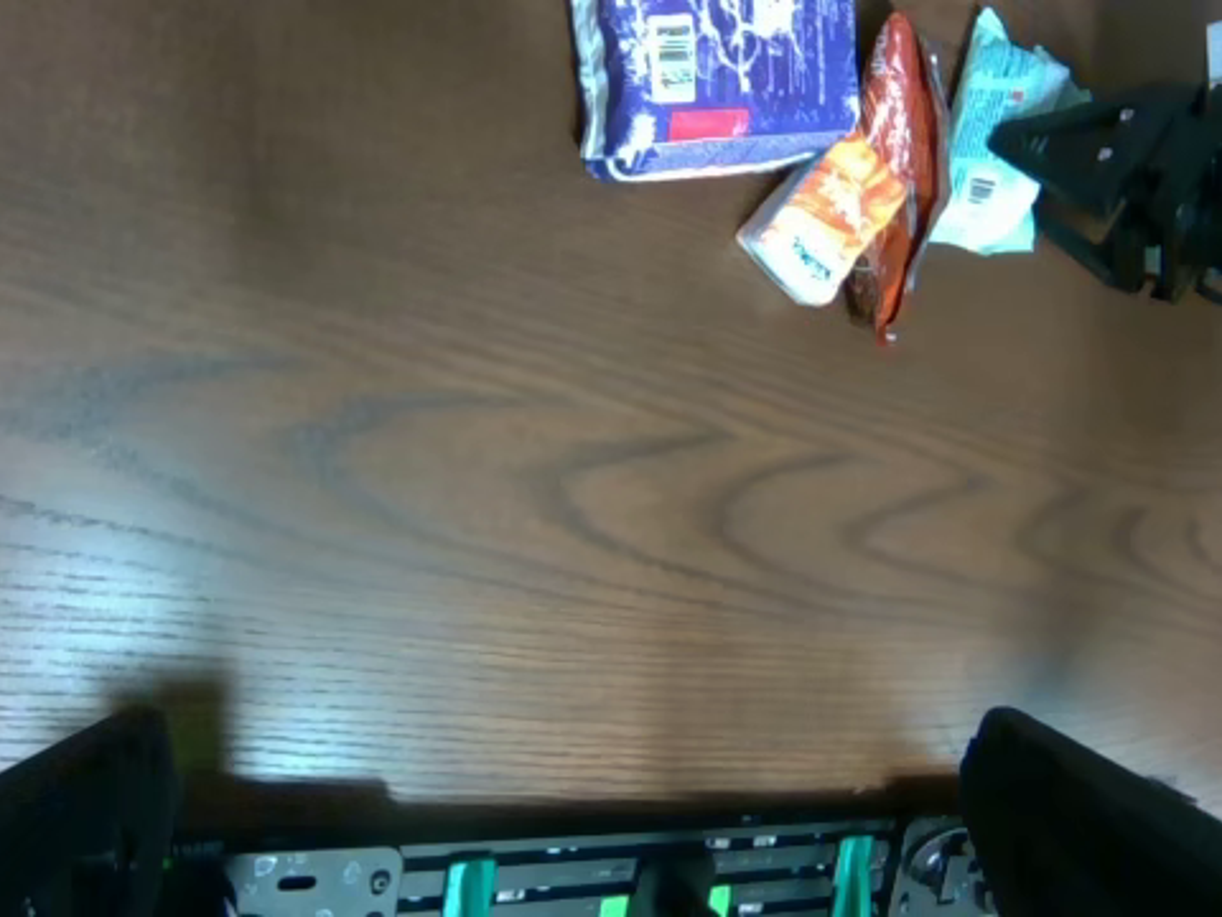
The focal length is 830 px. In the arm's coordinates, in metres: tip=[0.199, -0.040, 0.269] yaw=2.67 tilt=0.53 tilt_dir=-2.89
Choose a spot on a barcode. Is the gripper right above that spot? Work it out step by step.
Barcode: pixel (675, 36)
Where the gripper would land: (296, 470)
Gap right in the picture ~ 0.148 m
Gap up in the picture ~ 0.179 m
Picture right, in the arm's axes = (cos(yaw), sin(yaw)) = (cos(2.67), sin(2.67)) = (-0.891, 0.454)
Picture up, in the arm's axes = (-sin(yaw), cos(yaw)) = (-0.454, -0.891)
Move = gap right * picture right + gap up * picture up = 0.148 * (-0.891, 0.454) + 0.179 * (-0.454, -0.891) = (-0.213, -0.092) m
New position = tip + move = (0.199, -0.040) + (-0.213, -0.092) = (-0.014, -0.132) m
Length of the move = sqrt((-0.213)**2 + (-0.092)**2) = 0.232 m
Lined up (within 0.02 m)? 0.232 >= 0.02, so no
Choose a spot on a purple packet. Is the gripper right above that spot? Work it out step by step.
Purple packet: pixel (721, 77)
Where the gripper would land: (296, 470)
Gap right in the picture ~ 0.170 m
Gap up in the picture ~ 0.165 m
Picture right, in the arm's axes = (cos(yaw), sin(yaw)) = (cos(2.67), sin(2.67)) = (-0.891, 0.454)
Picture up, in the arm's axes = (-sin(yaw), cos(yaw)) = (-0.454, -0.891)
Move = gap right * picture right + gap up * picture up = 0.170 * (-0.891, 0.454) + 0.165 * (-0.454, -0.891) = (-0.226, -0.070) m
New position = tip + move = (0.199, -0.040) + (-0.226, -0.070) = (-0.027, -0.110) m
Length of the move = sqrt((-0.226)**2 + (-0.070)**2) = 0.237 m
Lined up (within 0.02 m)? 0.237 >= 0.02, so no
